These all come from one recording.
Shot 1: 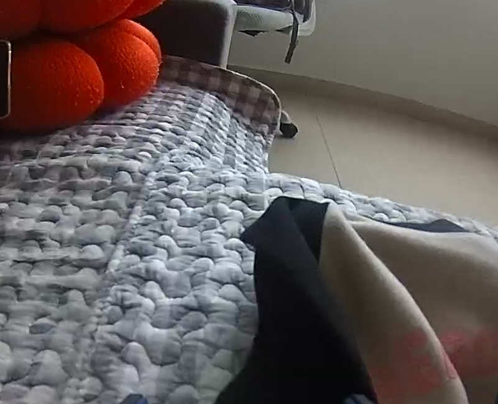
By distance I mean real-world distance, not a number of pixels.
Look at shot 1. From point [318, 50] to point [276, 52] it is 0.2m.
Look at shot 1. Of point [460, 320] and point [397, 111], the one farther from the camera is point [397, 111].
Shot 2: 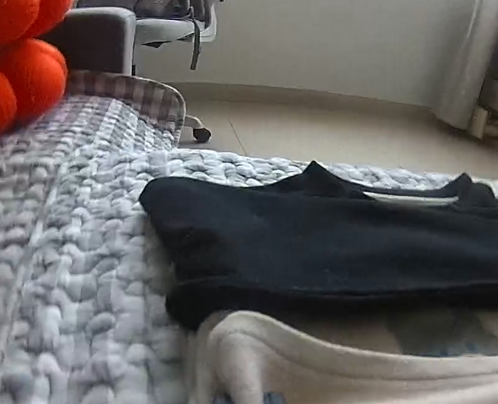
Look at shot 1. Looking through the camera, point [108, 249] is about 0.3m away.
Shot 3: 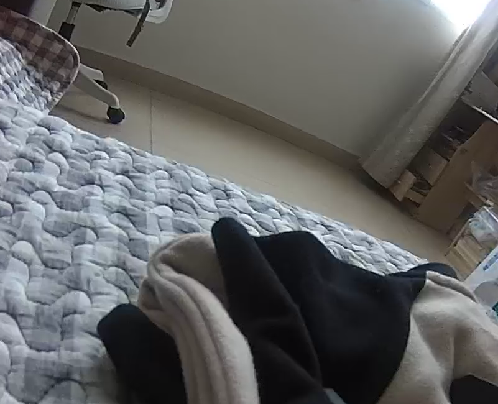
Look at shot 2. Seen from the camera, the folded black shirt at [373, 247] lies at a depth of 0.3m.
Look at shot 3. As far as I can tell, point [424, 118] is 2.3m from the camera.
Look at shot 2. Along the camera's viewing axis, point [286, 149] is 1.8m out.
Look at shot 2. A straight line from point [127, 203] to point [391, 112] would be 2.4m long.
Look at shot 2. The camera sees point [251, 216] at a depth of 0.3m.
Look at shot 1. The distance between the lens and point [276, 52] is 2.2m.
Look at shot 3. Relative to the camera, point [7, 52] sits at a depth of 0.6m.
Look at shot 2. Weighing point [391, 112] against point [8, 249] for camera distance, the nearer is point [8, 249].
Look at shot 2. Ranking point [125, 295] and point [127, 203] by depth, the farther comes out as point [127, 203].
